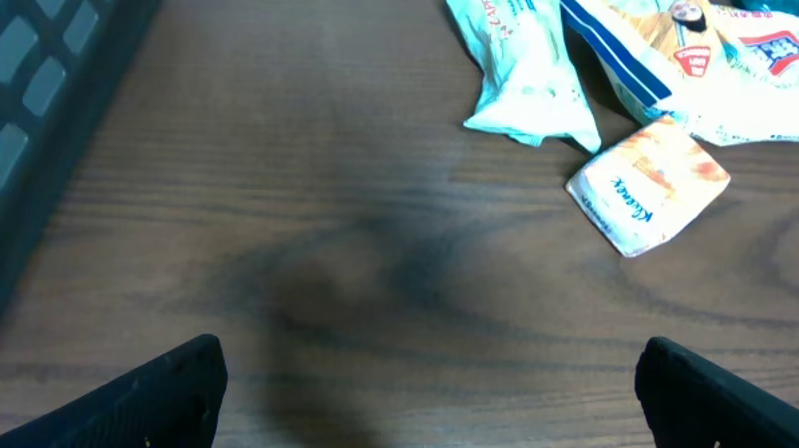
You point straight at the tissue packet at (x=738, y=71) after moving 19.0cm right and 3.2cm up.
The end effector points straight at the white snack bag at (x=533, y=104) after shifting 6.1cm right and 1.6cm up.
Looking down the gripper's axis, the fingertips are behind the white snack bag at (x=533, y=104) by 17.9cm.
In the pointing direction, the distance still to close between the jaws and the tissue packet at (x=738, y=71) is 20.3cm.
